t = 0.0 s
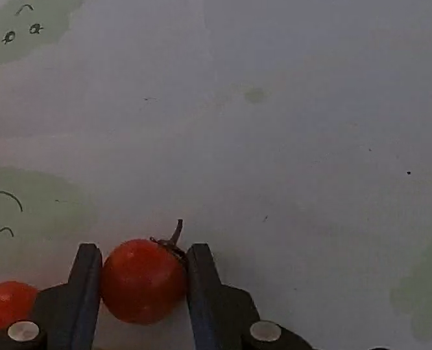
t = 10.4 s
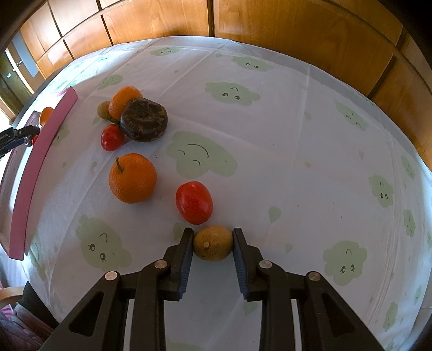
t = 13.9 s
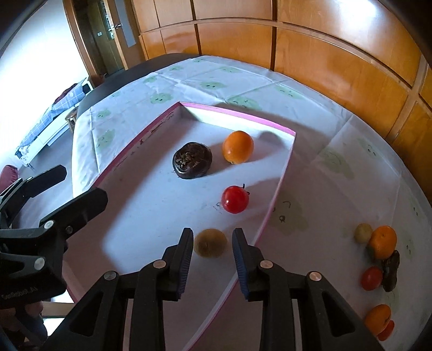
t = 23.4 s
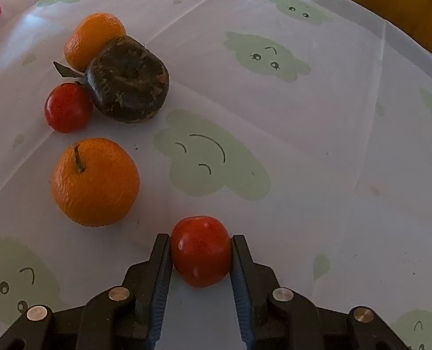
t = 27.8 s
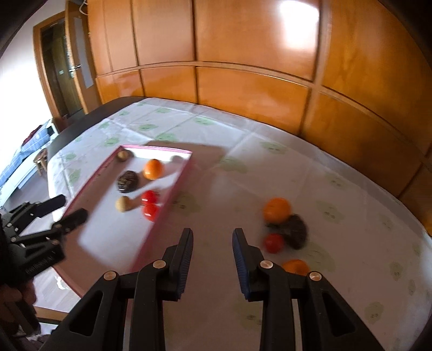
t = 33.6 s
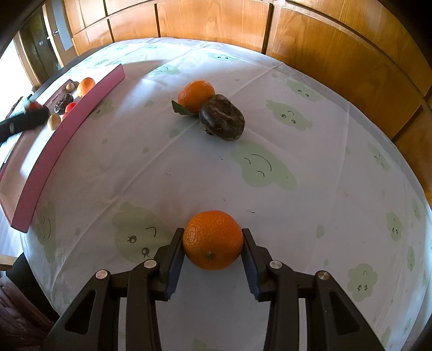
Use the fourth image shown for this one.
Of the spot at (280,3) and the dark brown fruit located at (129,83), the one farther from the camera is the spot at (280,3).
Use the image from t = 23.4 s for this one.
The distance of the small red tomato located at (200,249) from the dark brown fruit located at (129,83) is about 0.09m.
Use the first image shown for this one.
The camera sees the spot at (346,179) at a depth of 0.13m.
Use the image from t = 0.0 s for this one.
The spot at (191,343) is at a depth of 0.12m.
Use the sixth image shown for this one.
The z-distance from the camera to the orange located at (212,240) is 0.09m.
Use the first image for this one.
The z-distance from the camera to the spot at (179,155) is 0.14m.
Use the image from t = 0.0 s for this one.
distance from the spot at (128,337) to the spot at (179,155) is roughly 0.06m
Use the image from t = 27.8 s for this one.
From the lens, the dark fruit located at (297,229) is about 0.20m away.
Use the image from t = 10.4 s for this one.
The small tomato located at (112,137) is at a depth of 0.13m.
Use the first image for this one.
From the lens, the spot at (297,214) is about 0.13m away.
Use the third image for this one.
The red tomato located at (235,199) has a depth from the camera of 0.15m.
